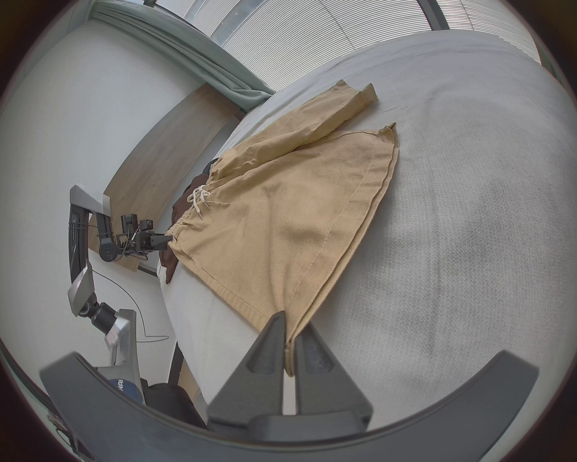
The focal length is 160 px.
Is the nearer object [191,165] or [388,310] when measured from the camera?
[388,310]

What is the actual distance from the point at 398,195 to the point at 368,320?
9.8cm

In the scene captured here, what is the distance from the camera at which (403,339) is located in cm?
6.7

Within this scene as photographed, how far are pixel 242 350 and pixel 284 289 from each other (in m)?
0.09

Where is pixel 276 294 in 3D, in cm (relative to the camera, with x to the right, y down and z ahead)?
(-1.0, 5.5, 13.1)

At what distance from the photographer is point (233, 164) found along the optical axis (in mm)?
314

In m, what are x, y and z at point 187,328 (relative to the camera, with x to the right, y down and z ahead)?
(-0.187, 0.181, 0.232)

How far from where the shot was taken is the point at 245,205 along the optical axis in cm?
25.4

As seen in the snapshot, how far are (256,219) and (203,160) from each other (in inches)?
41.52

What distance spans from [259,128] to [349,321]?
64.1cm

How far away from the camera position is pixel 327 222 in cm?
13.2

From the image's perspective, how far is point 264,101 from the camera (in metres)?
0.99

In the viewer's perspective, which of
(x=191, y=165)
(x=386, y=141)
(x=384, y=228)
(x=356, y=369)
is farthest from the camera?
(x=191, y=165)

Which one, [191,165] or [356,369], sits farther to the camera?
[191,165]

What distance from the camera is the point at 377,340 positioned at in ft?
0.25

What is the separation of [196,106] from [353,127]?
4.334ft

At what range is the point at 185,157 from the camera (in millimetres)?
877

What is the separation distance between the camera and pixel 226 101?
1.03m

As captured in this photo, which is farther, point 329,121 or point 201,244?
point 201,244

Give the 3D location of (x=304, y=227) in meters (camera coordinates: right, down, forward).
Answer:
(0.016, -0.004, 0.144)

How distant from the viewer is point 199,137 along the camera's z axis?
3.046 feet

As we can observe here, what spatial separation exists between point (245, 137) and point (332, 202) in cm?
59.8

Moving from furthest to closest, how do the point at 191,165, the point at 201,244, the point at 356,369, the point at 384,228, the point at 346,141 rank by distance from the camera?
the point at 191,165 → the point at 201,244 → the point at 346,141 → the point at 384,228 → the point at 356,369
